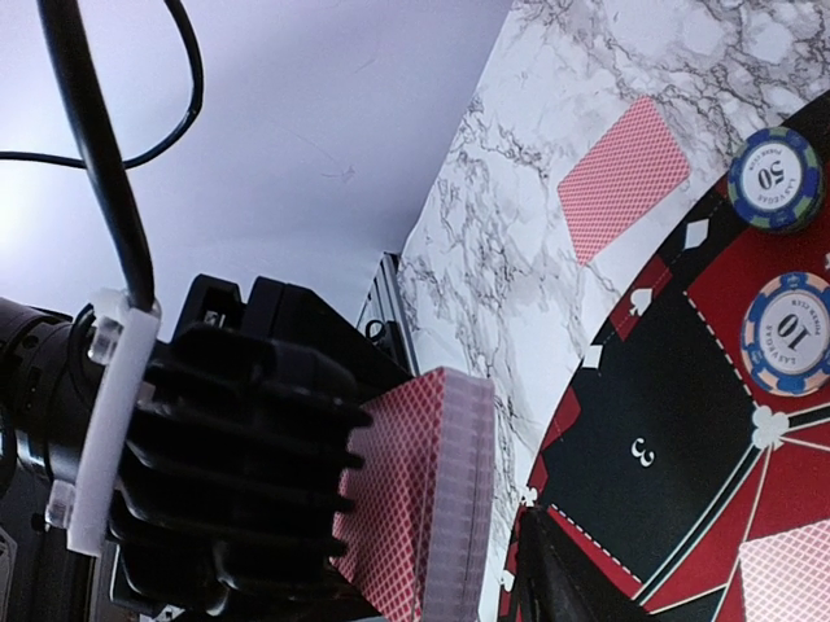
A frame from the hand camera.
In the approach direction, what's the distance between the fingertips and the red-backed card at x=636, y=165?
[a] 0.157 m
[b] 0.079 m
a
